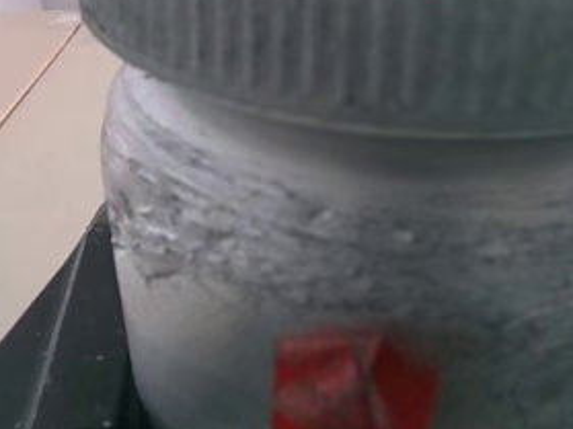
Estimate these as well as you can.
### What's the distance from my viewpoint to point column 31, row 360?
Close to 0.065 m.

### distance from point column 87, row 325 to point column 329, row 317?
About 0.023 m.

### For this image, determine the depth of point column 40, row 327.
About 0.068 m from the camera.

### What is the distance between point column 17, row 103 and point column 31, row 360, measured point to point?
About 0.506 m, straight-line.

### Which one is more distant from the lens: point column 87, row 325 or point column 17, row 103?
Point column 17, row 103 sits farther back.

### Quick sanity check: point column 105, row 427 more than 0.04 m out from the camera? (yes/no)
yes

